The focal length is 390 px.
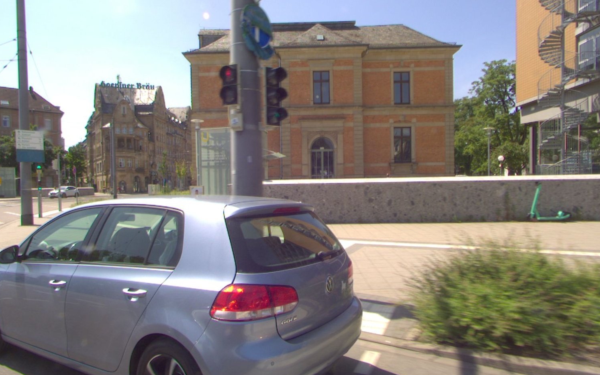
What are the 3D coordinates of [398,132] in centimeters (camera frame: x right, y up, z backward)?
(788, 427, -3194)

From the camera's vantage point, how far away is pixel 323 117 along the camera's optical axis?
29.4m

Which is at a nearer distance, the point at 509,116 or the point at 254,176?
the point at 254,176

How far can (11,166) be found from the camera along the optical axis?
56033mm

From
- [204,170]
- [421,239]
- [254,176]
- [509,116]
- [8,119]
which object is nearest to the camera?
[254,176]

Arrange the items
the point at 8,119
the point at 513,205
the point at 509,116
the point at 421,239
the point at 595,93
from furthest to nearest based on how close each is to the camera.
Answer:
the point at 8,119 → the point at 509,116 → the point at 595,93 → the point at 513,205 → the point at 421,239

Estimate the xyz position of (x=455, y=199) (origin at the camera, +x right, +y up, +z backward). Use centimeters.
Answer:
(480, -37, -1241)

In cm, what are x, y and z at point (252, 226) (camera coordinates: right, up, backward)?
(-29, -23, -240)

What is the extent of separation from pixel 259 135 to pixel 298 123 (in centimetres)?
2407

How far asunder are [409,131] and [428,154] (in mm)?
2251

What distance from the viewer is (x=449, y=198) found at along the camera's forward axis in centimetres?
1244

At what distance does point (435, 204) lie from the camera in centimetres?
1247

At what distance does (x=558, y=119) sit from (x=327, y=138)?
15086 millimetres

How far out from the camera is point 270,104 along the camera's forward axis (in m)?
5.63

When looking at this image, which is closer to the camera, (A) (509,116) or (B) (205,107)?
(B) (205,107)

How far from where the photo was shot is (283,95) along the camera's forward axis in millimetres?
5726

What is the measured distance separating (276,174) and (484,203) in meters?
19.4

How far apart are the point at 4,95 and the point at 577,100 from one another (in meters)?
86.8

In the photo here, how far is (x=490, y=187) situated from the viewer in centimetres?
1226

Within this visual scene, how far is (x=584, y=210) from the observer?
39.2ft

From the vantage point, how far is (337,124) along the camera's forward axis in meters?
29.4

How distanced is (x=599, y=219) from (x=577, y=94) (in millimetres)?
21579
